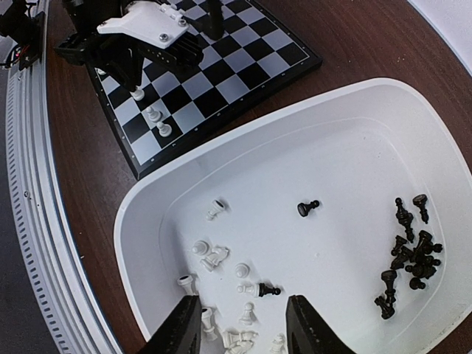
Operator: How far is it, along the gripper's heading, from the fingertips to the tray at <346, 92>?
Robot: About 16.5 centimetres
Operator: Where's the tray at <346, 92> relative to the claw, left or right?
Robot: Right
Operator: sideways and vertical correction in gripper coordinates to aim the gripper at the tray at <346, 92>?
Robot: Right: 9.9 centimetres, up: 7.3 centimetres
